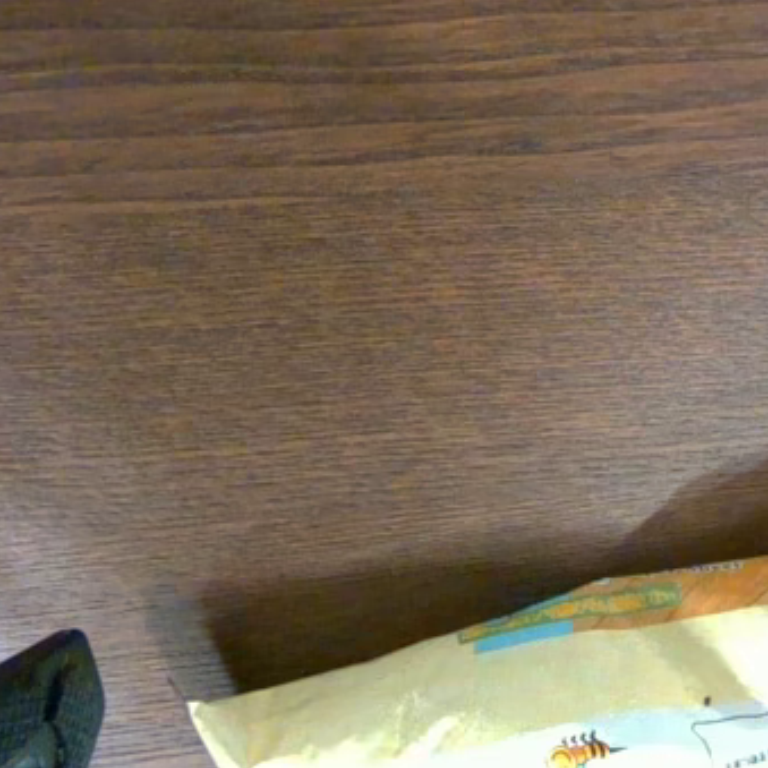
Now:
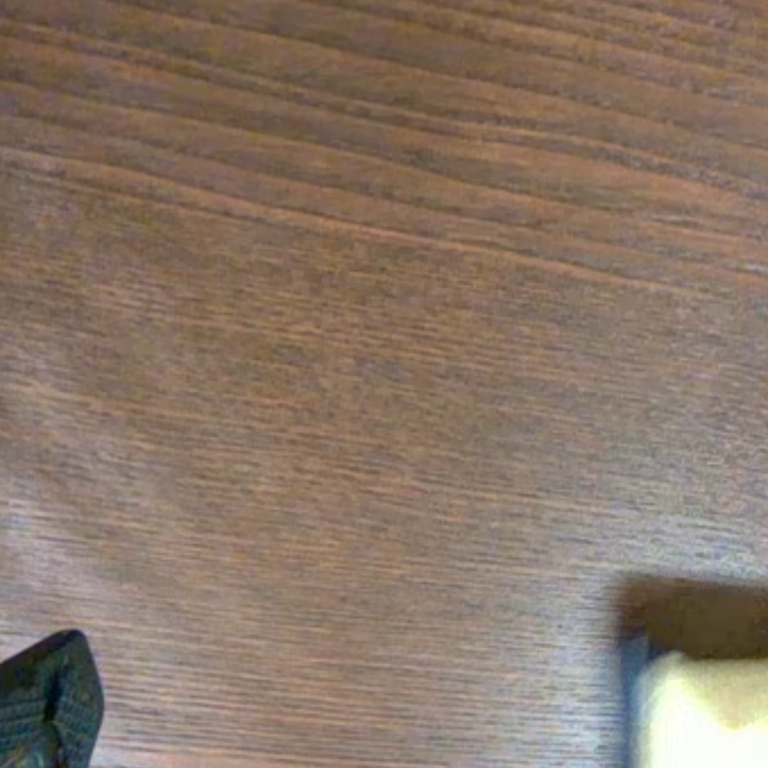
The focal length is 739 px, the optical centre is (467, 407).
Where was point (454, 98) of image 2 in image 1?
out of view
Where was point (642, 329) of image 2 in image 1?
[242, 250]
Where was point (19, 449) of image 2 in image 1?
out of view
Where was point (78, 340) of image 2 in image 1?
out of view
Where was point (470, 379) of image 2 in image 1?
[88, 343]
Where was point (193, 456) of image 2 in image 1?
out of view
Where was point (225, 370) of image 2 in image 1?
out of view
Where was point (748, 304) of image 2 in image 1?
[343, 198]
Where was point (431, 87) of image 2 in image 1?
out of view
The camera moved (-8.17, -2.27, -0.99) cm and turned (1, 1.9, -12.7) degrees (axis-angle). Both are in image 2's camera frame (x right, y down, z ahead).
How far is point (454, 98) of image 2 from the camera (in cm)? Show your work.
Match in image 1: out of view, so can't triangulate
Depth ≈ 14.5 cm
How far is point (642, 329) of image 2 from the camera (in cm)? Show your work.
Match in image 1: (242, 250)
Lens distortion: small
With the camera's turn undone = (242, 250) rotated by (-1, -1.9, 12.7) degrees = (255, 213)
Shift in x = 255 - 642 = -387 px
Pixels from centre = 255 - 467 = -212 px
Depth = (focal length · move right - pixels from centre · move ahead) / shift = (739 · (-8.17) - (-212) · (-0.99)) / (-387) = (-6037.63 - 209.88) / (-387) = -6247.51 / (-387) = 16.1 cm
